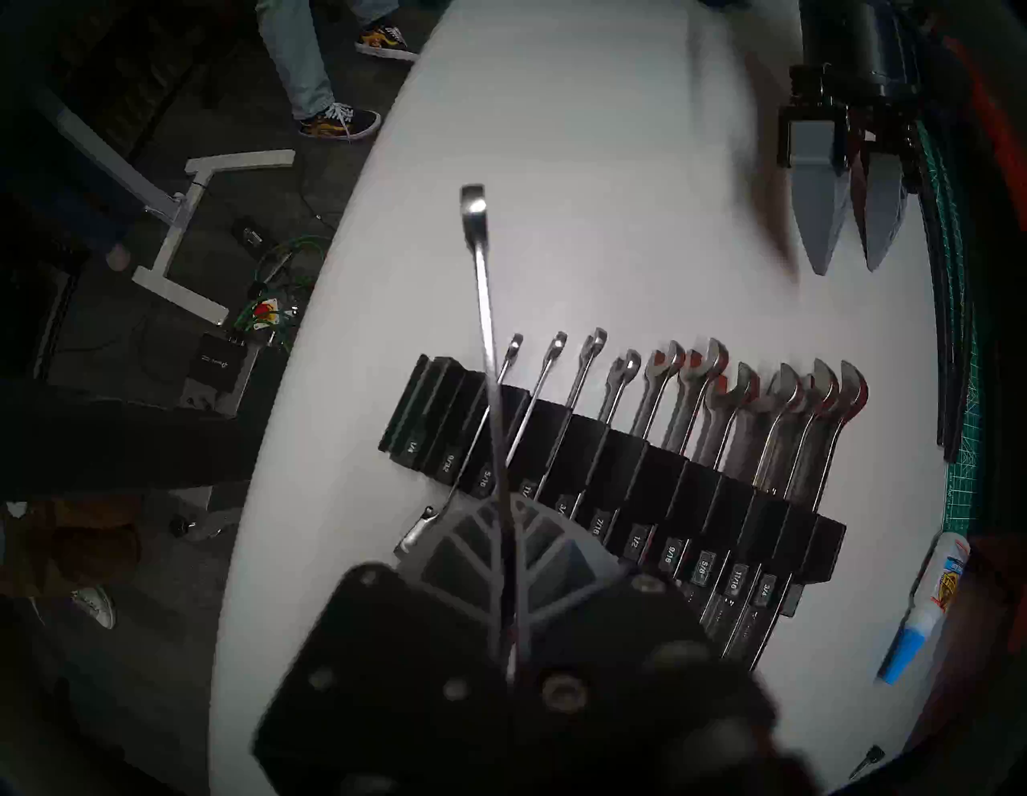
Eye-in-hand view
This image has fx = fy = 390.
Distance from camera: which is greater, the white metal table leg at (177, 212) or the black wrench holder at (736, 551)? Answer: the white metal table leg
